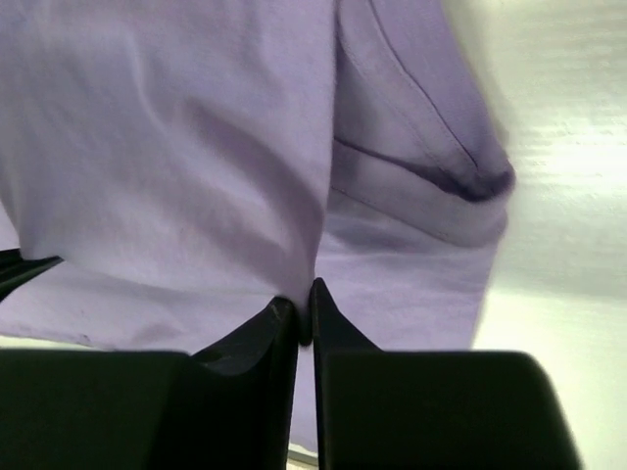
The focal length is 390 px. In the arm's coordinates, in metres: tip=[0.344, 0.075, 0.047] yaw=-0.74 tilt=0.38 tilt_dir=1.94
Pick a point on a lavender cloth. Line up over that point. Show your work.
Lavender cloth: pixel (172, 162)
Going straight down, the gripper lands at: (328, 240)
Offset right in the picture ~ -0.068 m
Offset up in the picture ~ 0.029 m
Picture right, in the arm's axes = (cos(yaw), sin(yaw)) = (cos(-0.74), sin(-0.74)) = (0.738, -0.674)
Picture up, in the arm's axes = (-sin(yaw), cos(yaw)) = (0.674, 0.738)
Move = offset right * picture right + offset up * picture up = -0.068 * (0.738, -0.674) + 0.029 * (0.674, 0.738) = (-0.031, 0.067) m
New position = tip + move = (0.344, 0.075) + (-0.031, 0.067) = (0.313, 0.142) m
Length of the move = sqrt((-0.031)**2 + 0.067**2) = 0.074 m
Lined up already (within 0.02 m)? 0.074 >= 0.02, so no
